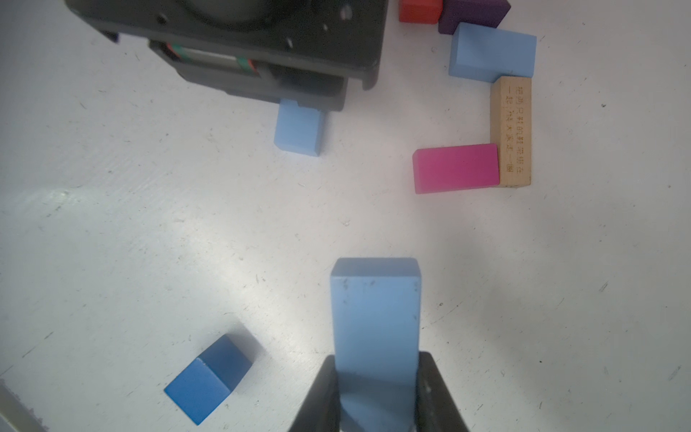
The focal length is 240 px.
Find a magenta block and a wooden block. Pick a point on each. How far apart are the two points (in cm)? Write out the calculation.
Magenta block: pixel (456, 168), depth ≈ 16.7 cm
Wooden block: pixel (510, 112), depth ≈ 17.3 cm
Gap in the image plane ≈ 5.6 cm
Depth gap = 17.3 - 16.7 = 0.6 cm
Straight-line distance = √(gap in the image plane² + depth gap²) = √(5.6² + 0.6²) = 5.6 cm
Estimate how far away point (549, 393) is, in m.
0.190
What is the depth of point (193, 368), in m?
0.147
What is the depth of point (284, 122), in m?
0.162
